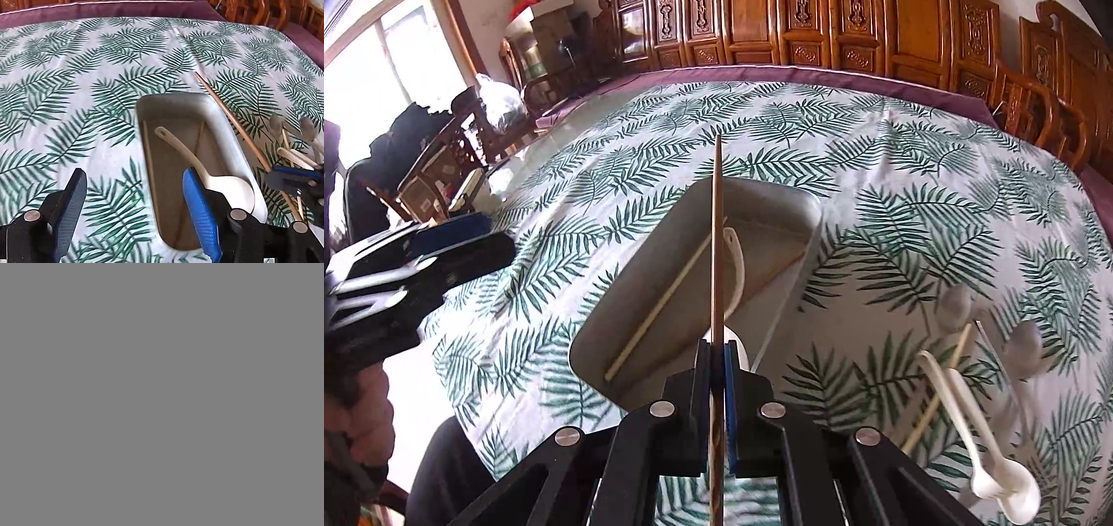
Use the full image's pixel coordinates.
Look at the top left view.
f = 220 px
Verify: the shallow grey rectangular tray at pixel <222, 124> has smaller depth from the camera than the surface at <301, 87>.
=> yes
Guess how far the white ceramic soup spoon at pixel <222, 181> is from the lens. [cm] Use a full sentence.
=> Relative to the camera, the white ceramic soup spoon at pixel <222, 181> sits at a depth of 24.4 centimeters.
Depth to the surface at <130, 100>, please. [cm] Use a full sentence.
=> The surface at <130, 100> lies at roughly 37.1 centimeters from the camera.
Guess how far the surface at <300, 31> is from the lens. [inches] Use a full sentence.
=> The surface at <300, 31> appears at a camera distance of 44.9 inches.
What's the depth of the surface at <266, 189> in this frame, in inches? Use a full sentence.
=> In camera coordinates, the surface at <266, 189> has a depth of 11.3 inches.
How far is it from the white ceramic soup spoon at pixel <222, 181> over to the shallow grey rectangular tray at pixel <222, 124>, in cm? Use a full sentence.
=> The estimated distance from the shallow grey rectangular tray at pixel <222, 124> to the white ceramic soup spoon at pixel <222, 181> is 9.2 centimeters.
